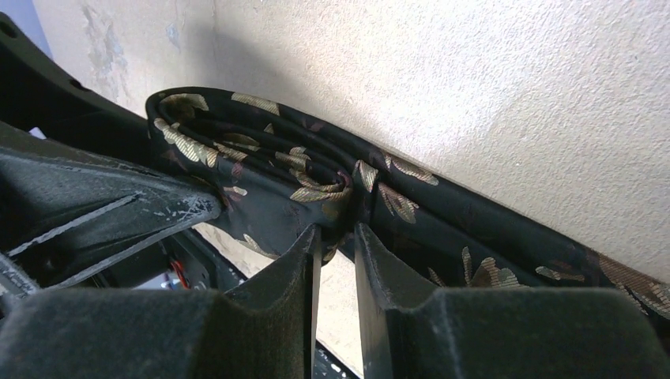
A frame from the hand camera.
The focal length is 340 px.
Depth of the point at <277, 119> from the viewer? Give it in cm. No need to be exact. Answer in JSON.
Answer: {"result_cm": 16}
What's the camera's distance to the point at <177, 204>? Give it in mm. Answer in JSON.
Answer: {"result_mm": 153}
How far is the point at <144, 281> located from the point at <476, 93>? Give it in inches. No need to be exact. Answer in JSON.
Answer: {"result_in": 14}
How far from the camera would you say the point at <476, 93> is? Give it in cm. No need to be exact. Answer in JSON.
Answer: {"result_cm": 11}
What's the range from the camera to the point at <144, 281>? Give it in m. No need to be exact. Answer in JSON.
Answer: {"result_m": 0.35}
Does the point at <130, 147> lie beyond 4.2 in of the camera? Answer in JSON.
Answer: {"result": true}
